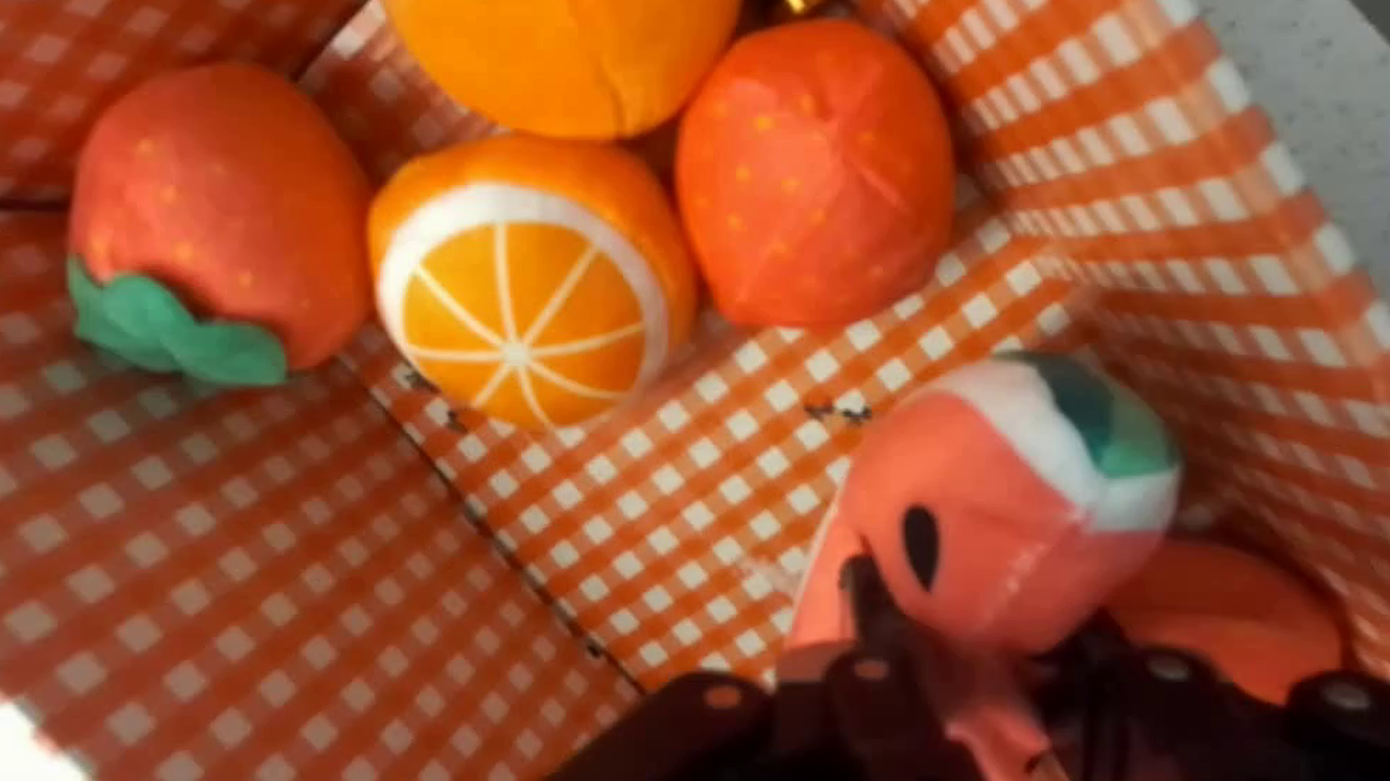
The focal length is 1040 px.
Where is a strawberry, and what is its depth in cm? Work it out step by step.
Position in the image: (214, 215)
Opposite edges: (221, 64), (221, 382)
Span in the image = 382 − 64 = 318 px
Physical span ≈ 5.3 cm
Distance = focal length × physical span / span in the image = 1040 × 5.3 / 318 = 17.3 cm
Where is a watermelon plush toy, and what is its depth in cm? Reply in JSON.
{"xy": [999, 506], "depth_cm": 14.4}
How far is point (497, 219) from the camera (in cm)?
16.4
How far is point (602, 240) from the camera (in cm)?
16.7
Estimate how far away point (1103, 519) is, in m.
0.141
